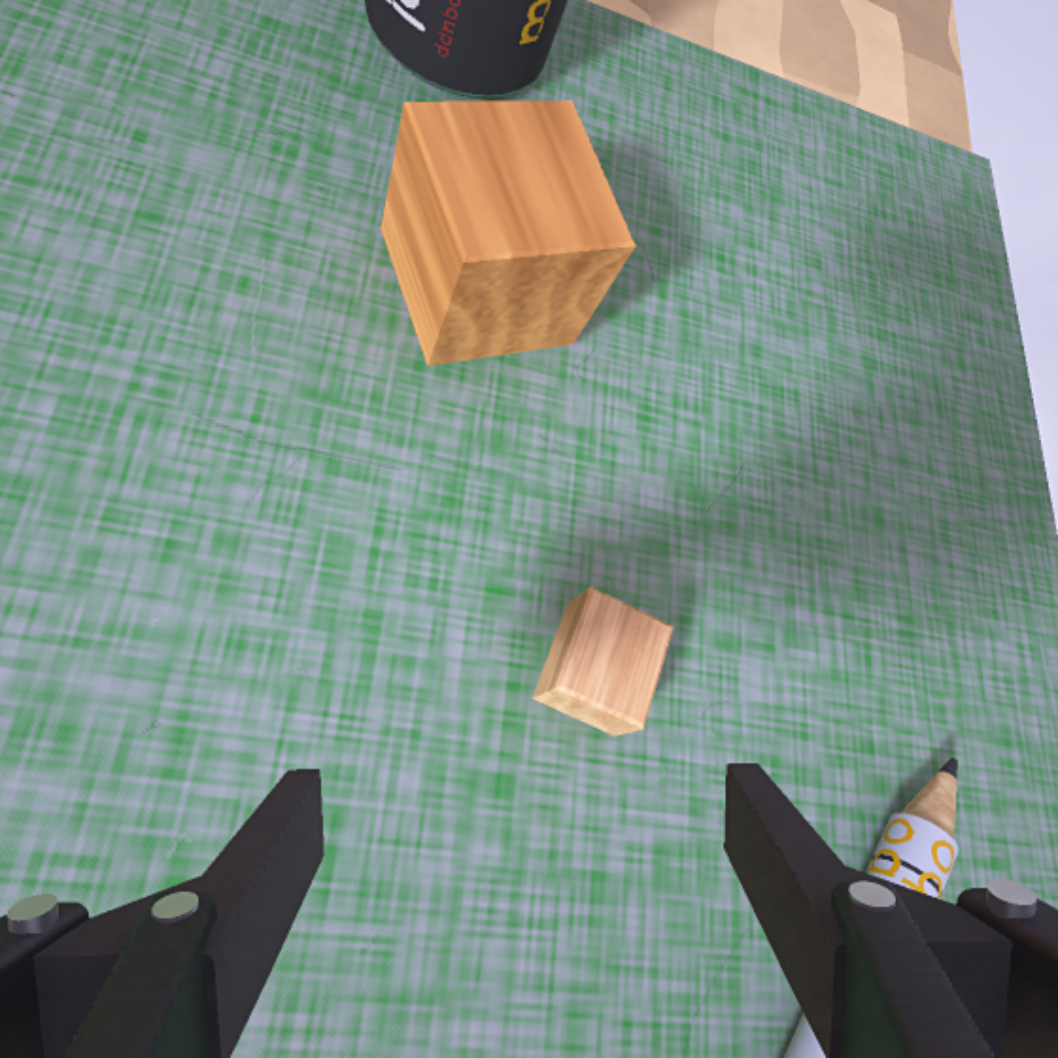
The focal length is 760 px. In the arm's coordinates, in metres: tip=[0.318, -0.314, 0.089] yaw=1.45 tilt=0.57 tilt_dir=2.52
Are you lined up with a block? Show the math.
Block: at (605, 664)
Where the gripper would land: (438, 811)
Error right in the picture ≈ 0.037 m
Error up in the picture ≈ 0.035 m
Picture right, in the arm's axes = (cos(yaw), sin(yaw)) = (cos(1.45), sin(1.45)) = (0.121, 0.993)
Picture up, in the arm's axes = (-sin(yaw), cos(yaw)) = (-0.993, 0.121)
Move = error right * picture right + error up * picture up = 0.037 * (0.121, 0.993) + 0.035 * (-0.993, 0.121) = (-0.030, 0.041) m
Goal = tip + move = (0.318, -0.314) + (-0.030, 0.041) = (0.288, -0.273) m
Length of the move = sqrt((-0.030)^2 + 0.041^2) = 0.051 m
Lined up (within 0.02 m)? 0.051 >= 0.02, so no
